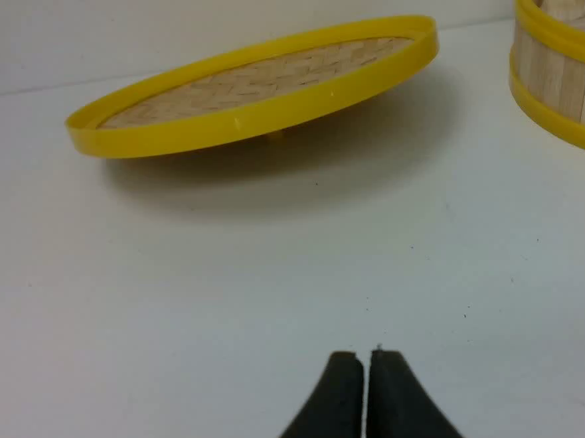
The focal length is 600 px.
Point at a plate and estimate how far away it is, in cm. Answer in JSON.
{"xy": [231, 115], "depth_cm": 30.2}
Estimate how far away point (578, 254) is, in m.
0.321
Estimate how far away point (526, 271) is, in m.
0.315
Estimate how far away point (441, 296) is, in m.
0.308
